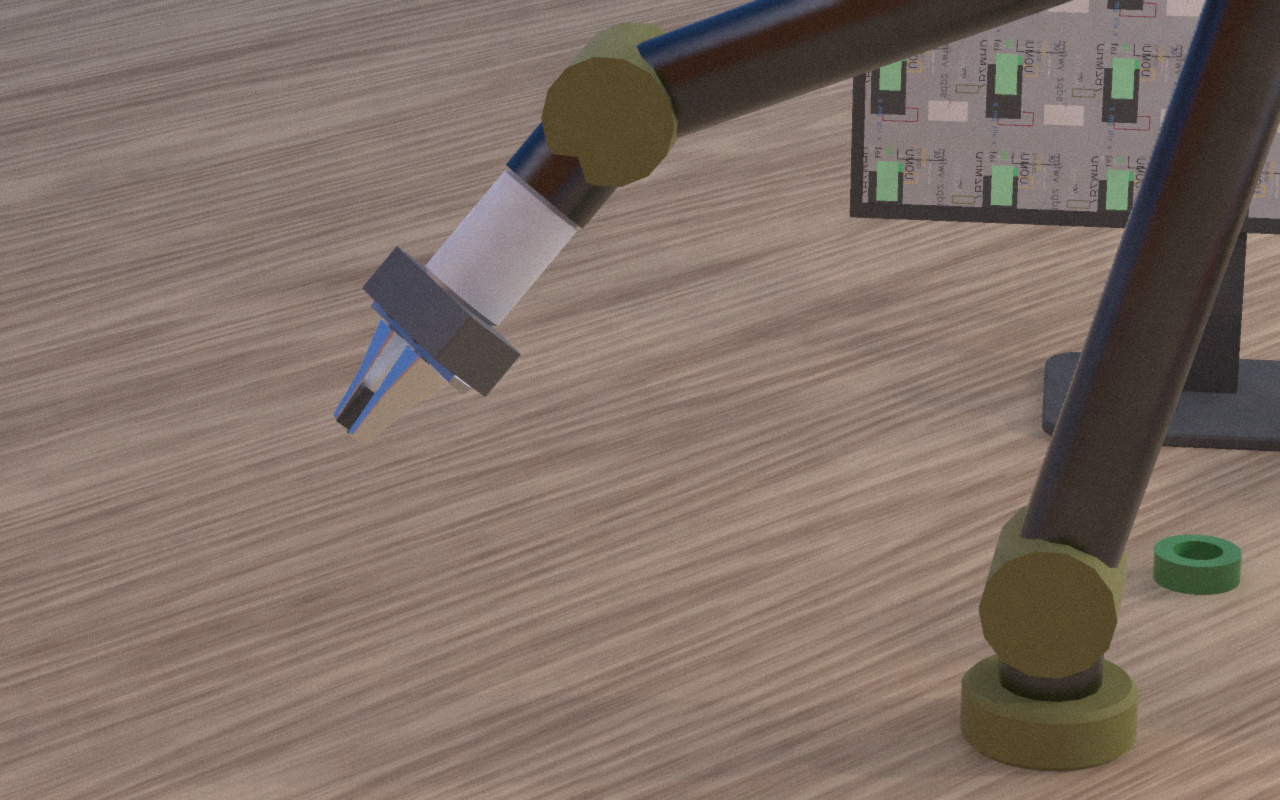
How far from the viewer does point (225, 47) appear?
141.03 inches

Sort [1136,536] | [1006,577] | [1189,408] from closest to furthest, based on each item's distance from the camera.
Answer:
[1006,577]
[1136,536]
[1189,408]

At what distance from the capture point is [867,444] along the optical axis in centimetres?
254.4

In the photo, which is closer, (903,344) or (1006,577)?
(1006,577)

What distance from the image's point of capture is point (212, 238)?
299.0cm

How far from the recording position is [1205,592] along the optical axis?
229.2 centimetres

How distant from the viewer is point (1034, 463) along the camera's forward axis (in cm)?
251.0

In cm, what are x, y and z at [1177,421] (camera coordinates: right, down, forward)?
(37.6, 1.5, 256.1)

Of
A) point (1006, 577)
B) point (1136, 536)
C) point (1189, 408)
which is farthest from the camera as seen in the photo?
point (1189, 408)

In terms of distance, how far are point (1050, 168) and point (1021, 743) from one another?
0.635 m

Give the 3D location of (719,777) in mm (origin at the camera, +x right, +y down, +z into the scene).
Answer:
(44, 211, 2042)

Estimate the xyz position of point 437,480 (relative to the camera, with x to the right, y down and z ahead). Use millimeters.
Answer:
(-137, 54, 2474)

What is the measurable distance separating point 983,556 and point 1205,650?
0.192 meters

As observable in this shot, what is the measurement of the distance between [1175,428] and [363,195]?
84.9 centimetres

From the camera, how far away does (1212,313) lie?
2.598m

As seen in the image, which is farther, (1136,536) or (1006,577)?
(1136,536)

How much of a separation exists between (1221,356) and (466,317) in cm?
74.9

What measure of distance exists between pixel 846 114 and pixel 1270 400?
0.841m

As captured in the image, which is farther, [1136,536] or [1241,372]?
[1241,372]

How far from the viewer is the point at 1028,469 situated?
98.39 inches

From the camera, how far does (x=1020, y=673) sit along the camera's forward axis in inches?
81.03

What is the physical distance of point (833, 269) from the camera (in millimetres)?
2919

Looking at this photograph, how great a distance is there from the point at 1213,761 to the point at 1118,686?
0.068m
